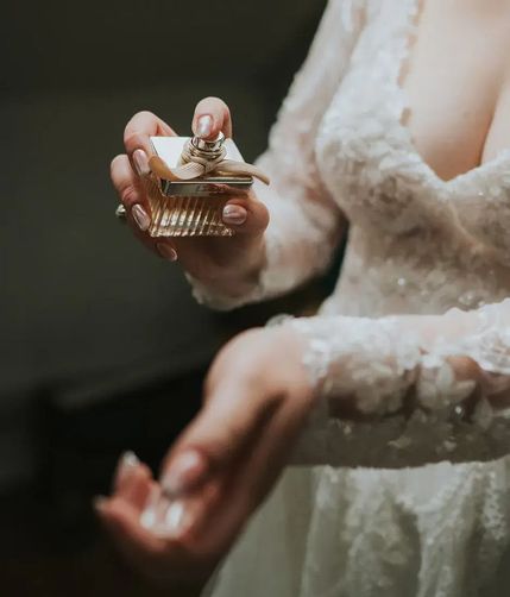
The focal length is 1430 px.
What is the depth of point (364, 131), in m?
0.94
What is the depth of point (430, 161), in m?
0.94
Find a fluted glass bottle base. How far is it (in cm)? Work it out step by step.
Position in the image: (188, 217)
Edges: (152, 215), (232, 230)
Apparent size = sqrt((232 - 152)^2 + (230 - 215)^2) = 81 px
Real size: about 4.8 cm
Distance from the camera = focal length * real size / apparent size = 1430 * 4.8 / 81 = 84.7 cm
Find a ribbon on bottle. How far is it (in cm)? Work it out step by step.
Position in the image: (203, 167)
Edges: (149, 165), (268, 177)
Apparent size = sqrt((268 - 149)^2 + (177 - 165)^2) = 120 px
Real size: about 6.9 cm
Distance from the camera = focal length * real size / apparent size = 1430 * 6.9 / 120 = 82.2 cm
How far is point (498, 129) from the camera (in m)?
0.92
